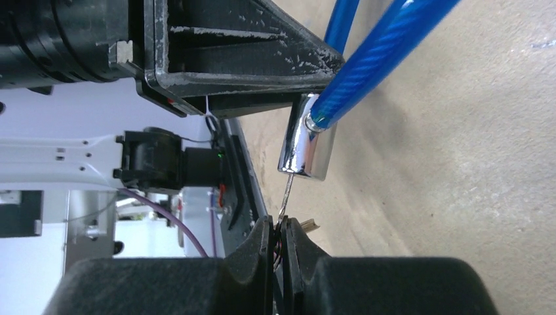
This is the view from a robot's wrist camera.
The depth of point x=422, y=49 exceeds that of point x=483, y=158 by 1.1 inches.
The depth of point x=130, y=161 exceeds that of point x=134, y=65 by 10.0 inches.
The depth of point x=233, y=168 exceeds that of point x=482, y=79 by 11.7 inches.
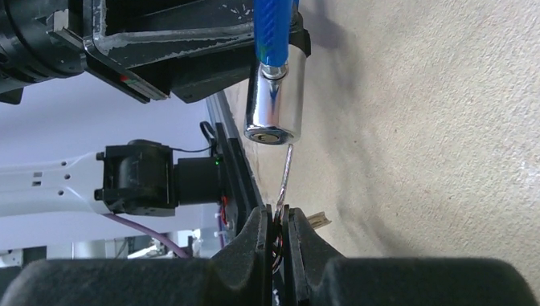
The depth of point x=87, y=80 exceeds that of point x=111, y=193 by 10.2 inches.
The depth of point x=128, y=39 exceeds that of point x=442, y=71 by 1.4 inches.
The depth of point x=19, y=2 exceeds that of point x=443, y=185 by 2.5 inches.
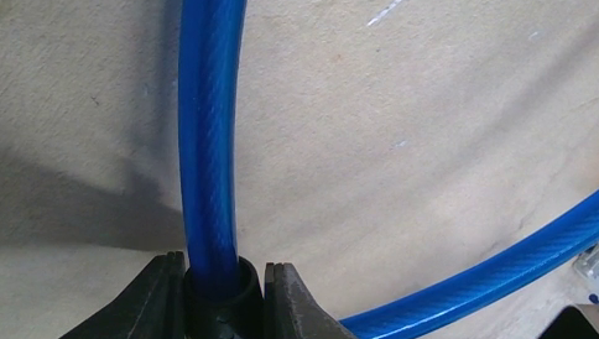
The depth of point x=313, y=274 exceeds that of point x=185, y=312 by 3.3 inches.
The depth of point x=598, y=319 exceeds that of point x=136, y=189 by 4.0 inches.
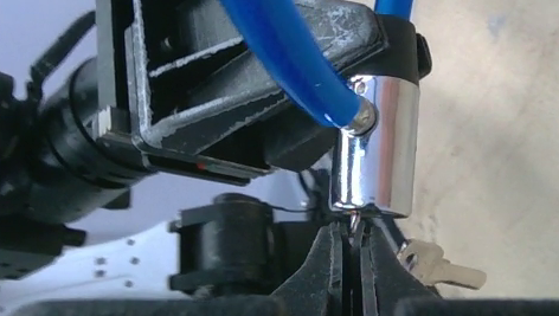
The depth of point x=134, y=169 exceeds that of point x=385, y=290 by 5.8 inches.
